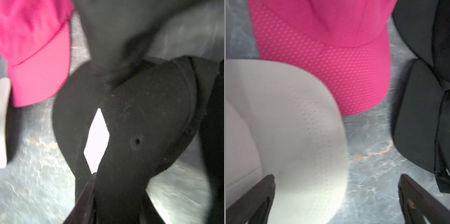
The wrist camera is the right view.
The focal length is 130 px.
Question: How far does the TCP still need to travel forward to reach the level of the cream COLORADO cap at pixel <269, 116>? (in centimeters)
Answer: 3.2 cm

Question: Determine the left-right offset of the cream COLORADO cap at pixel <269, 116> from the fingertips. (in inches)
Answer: Left by 2.2 in

